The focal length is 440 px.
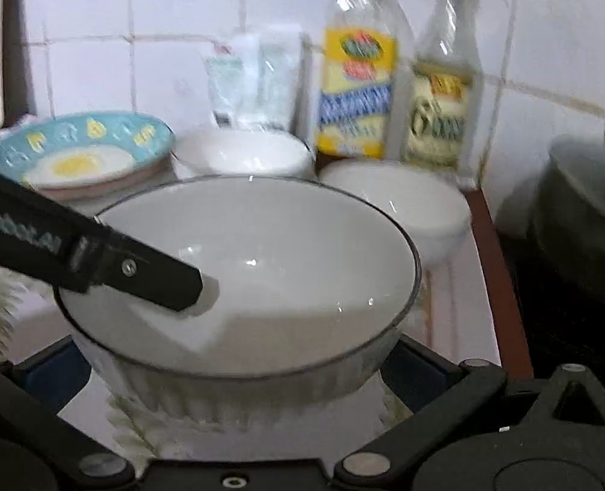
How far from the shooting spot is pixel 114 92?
545 millimetres

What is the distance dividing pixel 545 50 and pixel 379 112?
0.702 ft

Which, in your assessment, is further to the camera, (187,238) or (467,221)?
(467,221)

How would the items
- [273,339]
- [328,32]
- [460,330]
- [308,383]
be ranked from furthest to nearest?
[328,32], [460,330], [273,339], [308,383]

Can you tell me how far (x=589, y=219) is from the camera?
0.27 m

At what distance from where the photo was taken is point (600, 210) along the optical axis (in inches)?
10.27

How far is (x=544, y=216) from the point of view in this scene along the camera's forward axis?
33.7 cm

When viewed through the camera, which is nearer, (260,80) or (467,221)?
(467,221)

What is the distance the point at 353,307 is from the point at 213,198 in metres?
0.07

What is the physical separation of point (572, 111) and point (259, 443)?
0.48 meters

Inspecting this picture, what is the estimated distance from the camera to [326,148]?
0.47 meters

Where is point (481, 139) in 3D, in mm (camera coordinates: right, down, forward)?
(211, -120, 484)

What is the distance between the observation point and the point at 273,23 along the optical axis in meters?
0.46

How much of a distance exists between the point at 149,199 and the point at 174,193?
0.01 meters

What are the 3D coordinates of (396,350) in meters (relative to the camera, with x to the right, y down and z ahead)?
(0.026, 0.028, 0.117)

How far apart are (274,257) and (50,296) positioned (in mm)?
196

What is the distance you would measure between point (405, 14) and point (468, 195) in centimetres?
21.0

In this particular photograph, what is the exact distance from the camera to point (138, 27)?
0.49m

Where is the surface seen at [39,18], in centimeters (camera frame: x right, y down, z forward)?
(-36.4, -32.9, 49.8)

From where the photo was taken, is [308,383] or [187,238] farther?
[187,238]

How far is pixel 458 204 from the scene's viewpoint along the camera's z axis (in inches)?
13.44

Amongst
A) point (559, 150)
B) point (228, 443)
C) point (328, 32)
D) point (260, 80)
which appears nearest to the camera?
point (228, 443)

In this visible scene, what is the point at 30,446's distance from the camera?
0.182 feet
